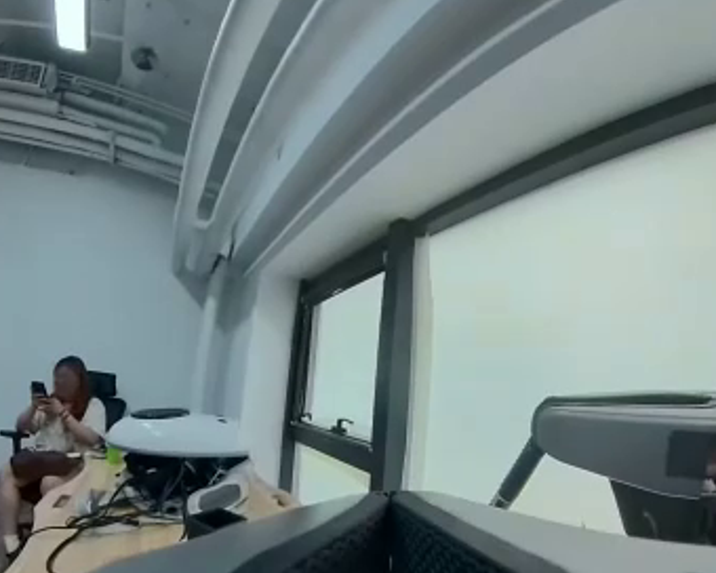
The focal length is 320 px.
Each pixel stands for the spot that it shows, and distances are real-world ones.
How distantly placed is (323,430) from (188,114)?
8.495 ft

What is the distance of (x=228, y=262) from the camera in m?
2.388

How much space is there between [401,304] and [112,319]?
2.339 meters

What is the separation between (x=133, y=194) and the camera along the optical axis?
245.4 centimetres

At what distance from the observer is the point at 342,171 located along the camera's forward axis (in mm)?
1201

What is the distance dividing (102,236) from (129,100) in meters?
1.091

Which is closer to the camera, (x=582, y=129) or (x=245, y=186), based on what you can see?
(x=582, y=129)

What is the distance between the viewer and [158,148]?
2221 millimetres

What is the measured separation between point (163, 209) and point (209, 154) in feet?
5.604

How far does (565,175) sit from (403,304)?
65.8cm

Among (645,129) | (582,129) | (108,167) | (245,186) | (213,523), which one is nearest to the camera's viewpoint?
(213,523)

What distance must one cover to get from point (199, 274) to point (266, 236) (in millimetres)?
1055

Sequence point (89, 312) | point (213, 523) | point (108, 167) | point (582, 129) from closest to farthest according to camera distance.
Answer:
point (213, 523), point (582, 129), point (89, 312), point (108, 167)

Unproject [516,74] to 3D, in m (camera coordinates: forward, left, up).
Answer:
(0.591, -0.326, 0.465)

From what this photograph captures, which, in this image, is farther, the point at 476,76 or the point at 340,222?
the point at 340,222

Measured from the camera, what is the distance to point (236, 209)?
63.14 inches

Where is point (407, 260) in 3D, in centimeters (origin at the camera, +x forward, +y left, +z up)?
(117.8, -18.2, 10.0)

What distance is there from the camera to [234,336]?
218.7 cm

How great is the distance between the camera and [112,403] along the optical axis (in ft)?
5.895

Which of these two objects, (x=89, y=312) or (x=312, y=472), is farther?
(x=89, y=312)

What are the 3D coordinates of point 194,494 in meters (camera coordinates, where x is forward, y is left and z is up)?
(0.697, 0.455, -0.542)

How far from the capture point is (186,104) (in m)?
2.300

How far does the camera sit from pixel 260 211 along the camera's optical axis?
5.756ft
